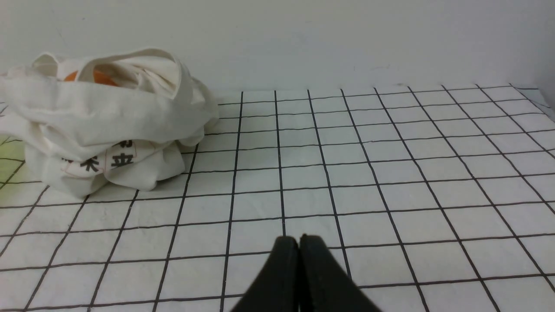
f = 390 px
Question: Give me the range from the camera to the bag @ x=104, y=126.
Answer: 0.322 m

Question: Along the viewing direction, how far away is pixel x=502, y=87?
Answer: 0.576 m

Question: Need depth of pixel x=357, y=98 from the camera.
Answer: 0.550 m

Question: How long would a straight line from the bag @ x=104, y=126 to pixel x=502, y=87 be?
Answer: 0.540 m

